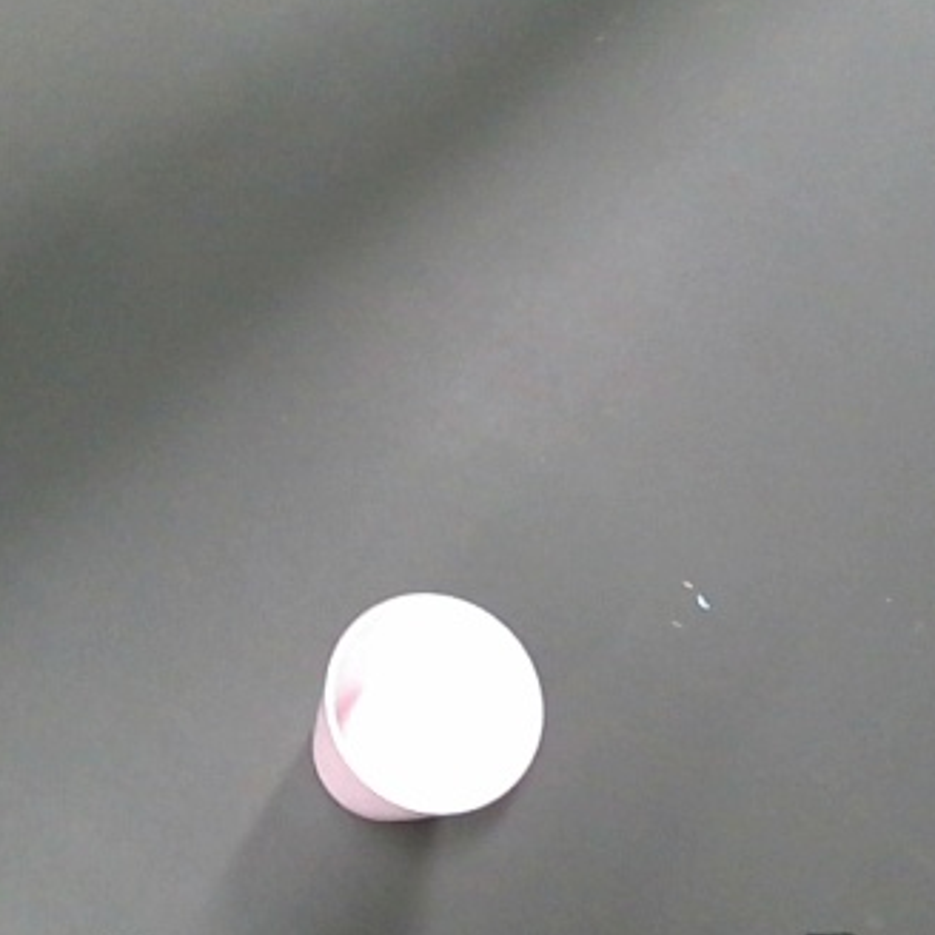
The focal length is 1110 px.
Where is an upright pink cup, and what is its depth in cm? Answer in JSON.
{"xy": [434, 711], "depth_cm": 38.6}
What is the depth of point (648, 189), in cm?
60.5
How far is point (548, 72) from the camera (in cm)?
60.8
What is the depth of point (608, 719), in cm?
48.9
